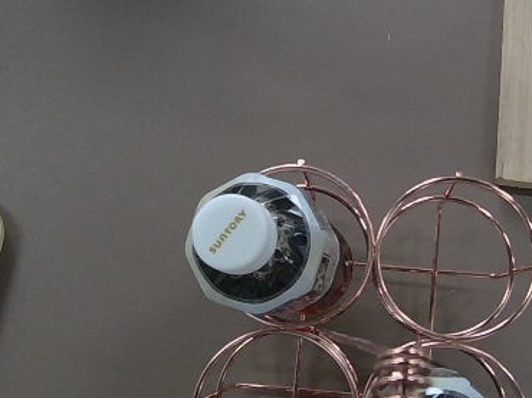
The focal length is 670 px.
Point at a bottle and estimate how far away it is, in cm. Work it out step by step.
Pixel: (263, 252)
Edges: (251, 313), (291, 184)
Size in the image = sqrt((291 - 251)^2 + (313 - 184)^2) = 135 px
True size: about 6.6 cm
Distance from the camera = focal length * true size / size in the image = 670 * 6.6 / 135 = 32.8 cm
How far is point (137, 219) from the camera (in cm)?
48.6
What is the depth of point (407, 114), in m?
0.51
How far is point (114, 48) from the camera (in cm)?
51.5
